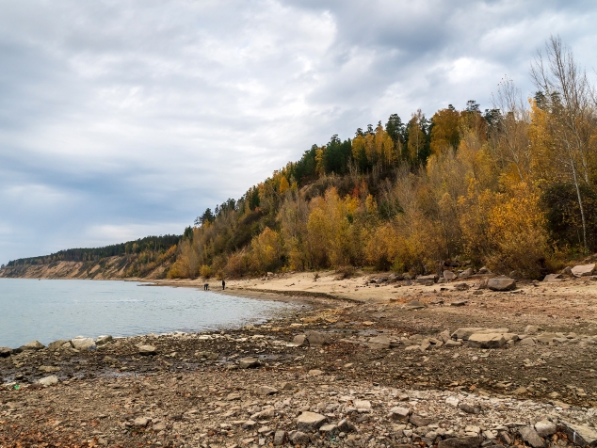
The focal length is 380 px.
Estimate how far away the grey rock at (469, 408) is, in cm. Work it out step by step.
Edges: (458, 405), (480, 410)
Actual span ≈ 35.4 cm
Apparent span = √((480 − 458)² + (410 − 405)²) = 23 px
Distance from the camera = focal length × actual span / apparent span = 380 × 35.4 / 23 = 584.9 cm
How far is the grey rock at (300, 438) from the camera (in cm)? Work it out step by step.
Edges: (288, 438), (310, 438)
Actual span ≈ 31.6 cm
Apparent span = 310 − 288 = 22 px
Distance from the camera = focal length × actual span / apparent span = 380 × 31.6 / 22 = 545.8 cm
